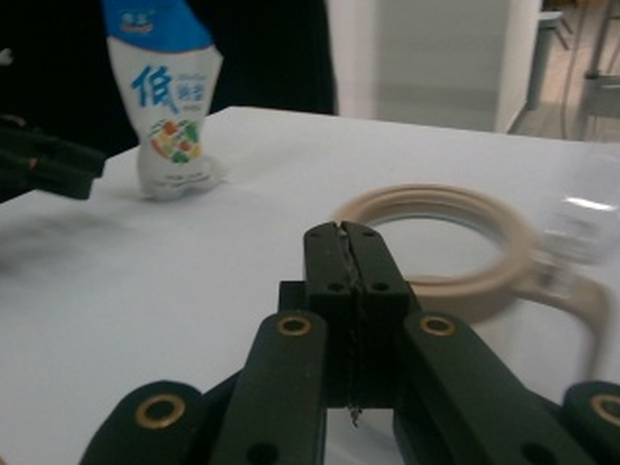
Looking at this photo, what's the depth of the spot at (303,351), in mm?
about 66 millimeters
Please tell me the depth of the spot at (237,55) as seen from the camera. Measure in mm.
about 1309 millimeters
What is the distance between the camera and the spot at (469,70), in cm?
about 165 centimeters
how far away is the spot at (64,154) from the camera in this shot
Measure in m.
about 0.35 meters
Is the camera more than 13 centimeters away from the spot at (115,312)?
yes
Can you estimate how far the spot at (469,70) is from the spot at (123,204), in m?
about 1.59 meters
